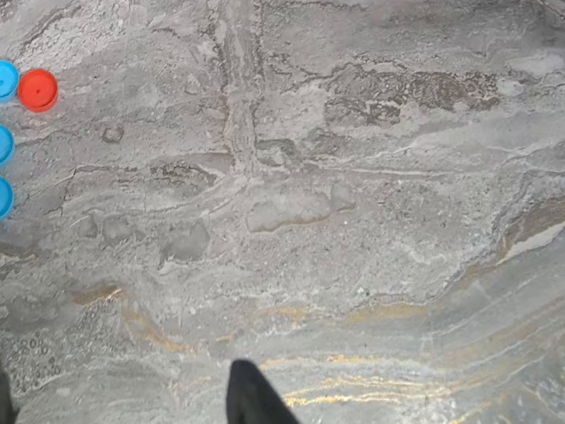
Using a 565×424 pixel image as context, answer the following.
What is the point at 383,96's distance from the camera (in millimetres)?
356

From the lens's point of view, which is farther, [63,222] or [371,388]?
[371,388]

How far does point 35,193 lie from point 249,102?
0.15 metres

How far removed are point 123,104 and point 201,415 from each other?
0.17 m

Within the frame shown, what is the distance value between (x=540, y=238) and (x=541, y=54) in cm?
12.2

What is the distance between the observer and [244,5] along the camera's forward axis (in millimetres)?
340

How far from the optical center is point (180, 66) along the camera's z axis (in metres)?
0.32

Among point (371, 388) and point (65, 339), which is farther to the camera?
point (371, 388)

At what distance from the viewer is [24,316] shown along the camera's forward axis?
260 millimetres

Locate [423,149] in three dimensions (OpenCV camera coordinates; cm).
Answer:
(8.3, -4.1, 35.7)

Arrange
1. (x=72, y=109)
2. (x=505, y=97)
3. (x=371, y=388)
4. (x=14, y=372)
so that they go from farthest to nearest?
(x=505, y=97), (x=371, y=388), (x=72, y=109), (x=14, y=372)

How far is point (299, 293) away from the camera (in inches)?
12.35

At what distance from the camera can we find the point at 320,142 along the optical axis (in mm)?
336

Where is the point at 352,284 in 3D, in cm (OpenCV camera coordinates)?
(3.4, 3.6, 32.5)

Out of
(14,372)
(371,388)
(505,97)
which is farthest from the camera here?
(505,97)

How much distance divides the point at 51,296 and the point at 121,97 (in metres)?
0.12

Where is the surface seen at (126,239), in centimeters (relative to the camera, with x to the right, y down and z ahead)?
(-9.2, 1.7, 28.6)

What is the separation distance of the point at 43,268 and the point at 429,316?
0.22m

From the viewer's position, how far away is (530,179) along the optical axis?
1.225ft

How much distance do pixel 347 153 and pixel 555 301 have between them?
0.13 meters

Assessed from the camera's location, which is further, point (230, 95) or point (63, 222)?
point (230, 95)

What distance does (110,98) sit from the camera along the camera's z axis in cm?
29.8

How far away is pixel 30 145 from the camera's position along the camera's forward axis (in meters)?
0.28
